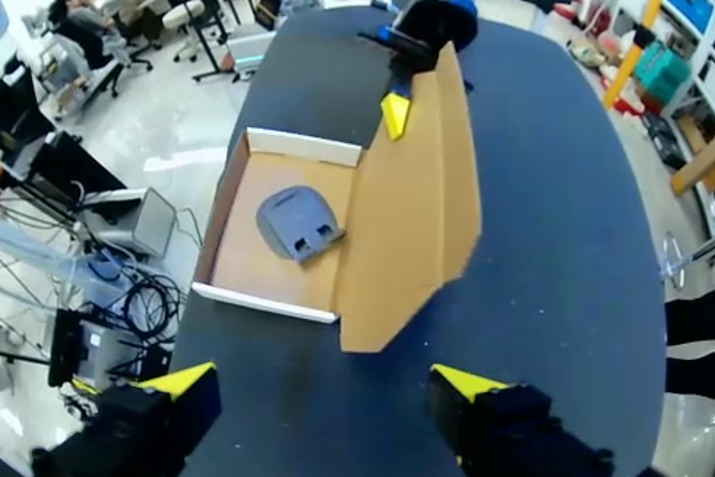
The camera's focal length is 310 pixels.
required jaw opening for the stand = 8 cm
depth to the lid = 19 cm
